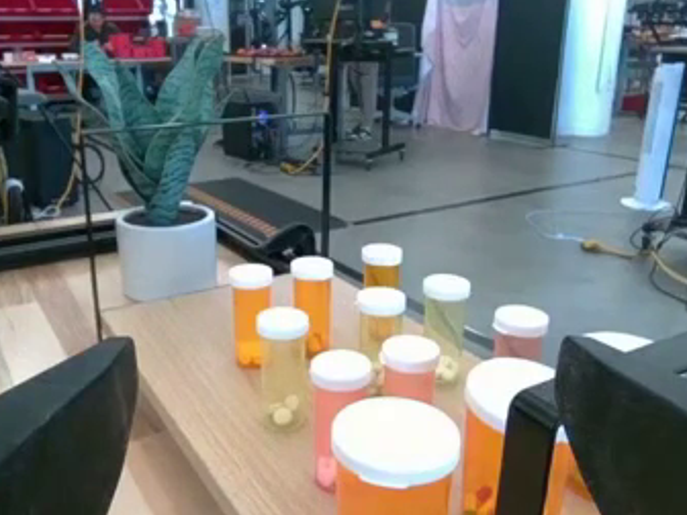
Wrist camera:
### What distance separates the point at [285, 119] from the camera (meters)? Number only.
4.80

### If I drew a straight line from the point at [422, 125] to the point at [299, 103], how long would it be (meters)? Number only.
1.25

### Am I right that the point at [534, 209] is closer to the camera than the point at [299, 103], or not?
Yes

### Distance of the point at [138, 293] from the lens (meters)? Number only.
0.62

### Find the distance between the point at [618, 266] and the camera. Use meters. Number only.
3.05

